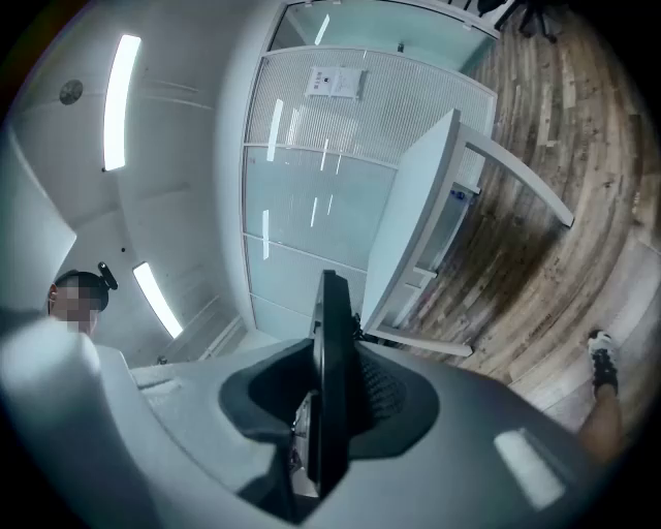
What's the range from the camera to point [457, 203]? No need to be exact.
110 centimetres

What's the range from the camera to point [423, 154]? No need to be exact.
49 centimetres

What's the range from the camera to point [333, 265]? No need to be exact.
175 centimetres

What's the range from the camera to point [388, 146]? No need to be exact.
108 centimetres

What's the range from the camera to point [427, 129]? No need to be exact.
93 centimetres

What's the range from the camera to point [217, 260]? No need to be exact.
219 centimetres

